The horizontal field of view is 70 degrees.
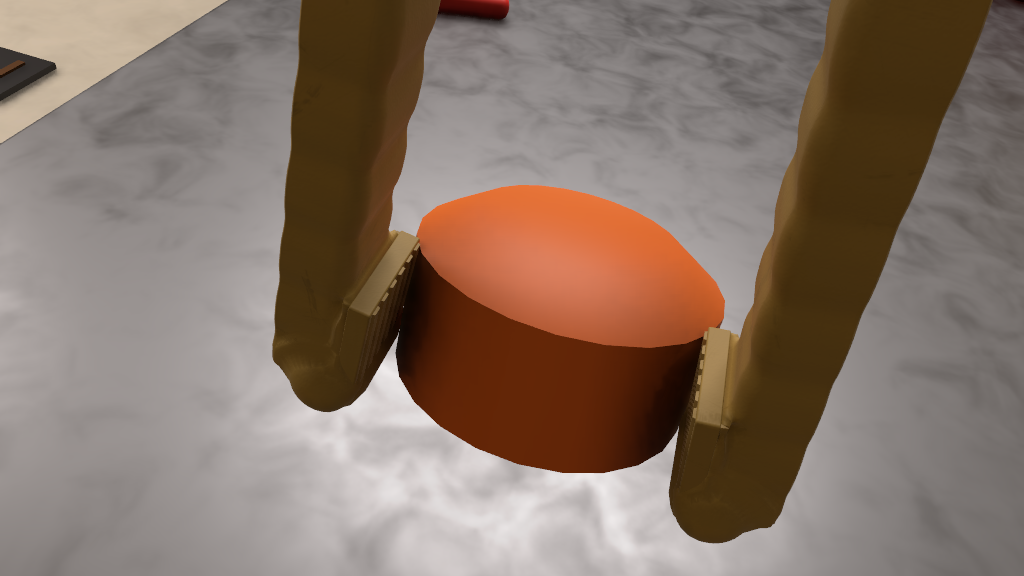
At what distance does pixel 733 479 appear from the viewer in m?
0.173

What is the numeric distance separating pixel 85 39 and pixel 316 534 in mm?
2543

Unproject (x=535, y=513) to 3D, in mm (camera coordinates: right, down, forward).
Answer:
(14, 139, 451)

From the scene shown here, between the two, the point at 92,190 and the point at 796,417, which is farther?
the point at 92,190

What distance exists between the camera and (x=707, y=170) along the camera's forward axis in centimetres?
75.6

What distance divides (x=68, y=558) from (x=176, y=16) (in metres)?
2.635

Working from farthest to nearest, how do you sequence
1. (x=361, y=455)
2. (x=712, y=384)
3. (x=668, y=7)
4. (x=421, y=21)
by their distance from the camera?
(x=668, y=7)
(x=361, y=455)
(x=712, y=384)
(x=421, y=21)

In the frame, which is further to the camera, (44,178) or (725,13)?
(725,13)

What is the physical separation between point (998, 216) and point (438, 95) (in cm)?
60.4

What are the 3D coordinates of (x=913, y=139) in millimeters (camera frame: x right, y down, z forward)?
(61, -23, 112)

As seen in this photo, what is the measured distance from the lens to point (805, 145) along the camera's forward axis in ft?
0.399

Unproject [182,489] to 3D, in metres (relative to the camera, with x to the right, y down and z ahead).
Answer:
(-0.194, 0.119, 0.432)

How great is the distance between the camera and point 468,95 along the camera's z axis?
2.625 feet

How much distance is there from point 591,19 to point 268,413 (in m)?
0.725

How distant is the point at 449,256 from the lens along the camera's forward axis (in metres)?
0.188

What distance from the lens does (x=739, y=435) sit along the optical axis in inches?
6.55

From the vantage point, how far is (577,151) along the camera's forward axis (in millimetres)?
749

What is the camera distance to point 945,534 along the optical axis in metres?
0.479

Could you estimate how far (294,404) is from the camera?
1.590 feet

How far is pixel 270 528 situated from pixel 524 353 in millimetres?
310

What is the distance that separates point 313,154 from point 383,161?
0.016 m

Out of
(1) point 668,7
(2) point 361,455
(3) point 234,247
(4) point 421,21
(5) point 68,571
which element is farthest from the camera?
(1) point 668,7

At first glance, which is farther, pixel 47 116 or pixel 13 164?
pixel 47 116
